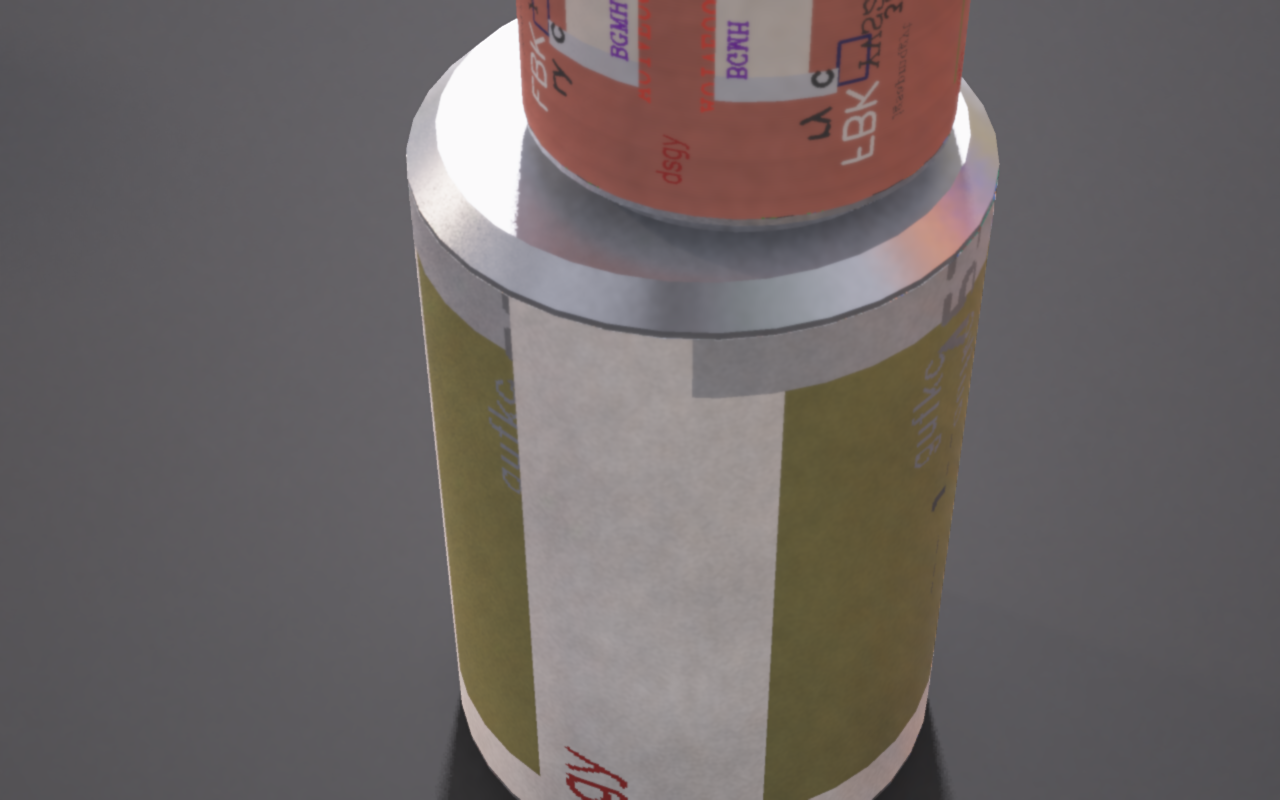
Q: distance between the point at 633,612 and the can at 690,462? Answer in a sentence.
The direct distance between the point at 633,612 and the can at 690,462 works out to 1.1 in.
Q: distance between the point at 253,299 and the point at 329,62? Answer in a sentence.
The direct distance between the point at 253,299 and the point at 329,62 works out to 3.3 in.
Q: distance between the point at 514,353 and the point at 549,70? Answer in a sentence.
The direct distance between the point at 514,353 and the point at 549,70 works out to 1.3 in.
Q: distance between the point at 603,503 and the point at 511,740? Answer in a sentence.
The direct distance between the point at 603,503 and the point at 511,740 works out to 2.4 in.
Okay, the point at 549,70 versus the point at 329,62: which one's closer to the camera? Answer in a sentence.
Of the point at 549,70 and the point at 329,62, the lower depth value goes to the point at 549,70.
From where the camera stands, is the point at 603,503 or the point at 253,299 closer? Answer in a sentence.
Between the point at 603,503 and the point at 253,299, the one that comes first in depth is the point at 603,503.
camera to the can at 690,462 distance pls
Answer in a sentence.
The range from the camera to the can at 690,462 is 9.6 in.
In this picture, how far from the camera is the point at 633,612? Answer in a sentence.
In this image, the depth of the point at 633,612 is roughly 10.4 in.
